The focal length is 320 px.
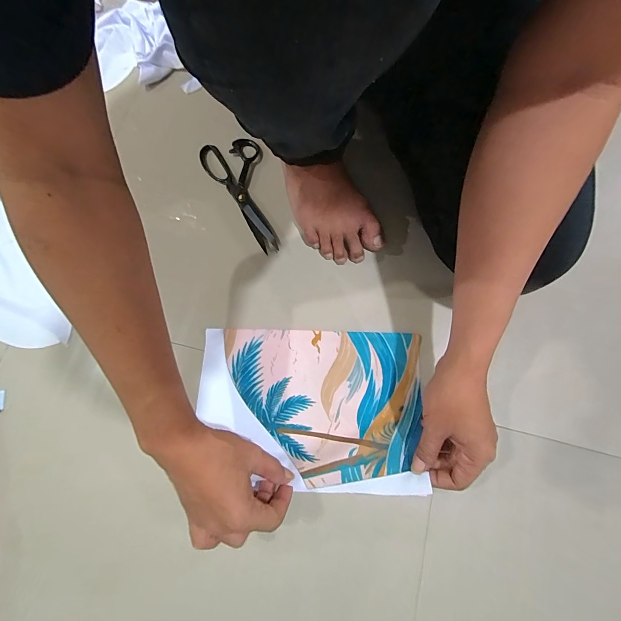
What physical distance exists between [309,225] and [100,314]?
298 millimetres

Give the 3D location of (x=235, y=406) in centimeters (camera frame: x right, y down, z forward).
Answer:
(-9.8, 12.6, 41.5)

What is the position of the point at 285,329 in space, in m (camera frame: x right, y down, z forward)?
(-0.034, 0.026, 0.441)

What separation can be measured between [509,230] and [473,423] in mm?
185

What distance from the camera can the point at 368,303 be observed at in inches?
17.68

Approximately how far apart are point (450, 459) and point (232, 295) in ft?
1.143

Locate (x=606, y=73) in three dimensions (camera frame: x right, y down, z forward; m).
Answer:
(0.204, -0.163, 0.219)

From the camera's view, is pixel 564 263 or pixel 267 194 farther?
pixel 267 194

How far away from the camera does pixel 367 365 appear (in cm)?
42.9

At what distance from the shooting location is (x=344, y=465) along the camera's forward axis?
1.252 feet

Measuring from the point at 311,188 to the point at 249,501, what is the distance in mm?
391

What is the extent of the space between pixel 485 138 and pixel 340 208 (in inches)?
7.96

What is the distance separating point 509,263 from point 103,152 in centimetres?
35.4

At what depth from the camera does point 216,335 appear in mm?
441

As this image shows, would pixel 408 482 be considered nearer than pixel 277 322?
Yes

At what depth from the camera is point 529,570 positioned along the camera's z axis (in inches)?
14.87

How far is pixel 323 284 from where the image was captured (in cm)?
46.4

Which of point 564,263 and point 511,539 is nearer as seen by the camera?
point 564,263

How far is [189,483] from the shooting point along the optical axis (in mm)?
291

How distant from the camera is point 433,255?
1.485 feet

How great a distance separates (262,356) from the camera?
0.435m

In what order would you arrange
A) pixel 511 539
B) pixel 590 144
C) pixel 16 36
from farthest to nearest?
pixel 511 539 → pixel 590 144 → pixel 16 36

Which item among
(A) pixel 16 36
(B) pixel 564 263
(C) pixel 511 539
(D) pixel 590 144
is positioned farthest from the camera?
(C) pixel 511 539
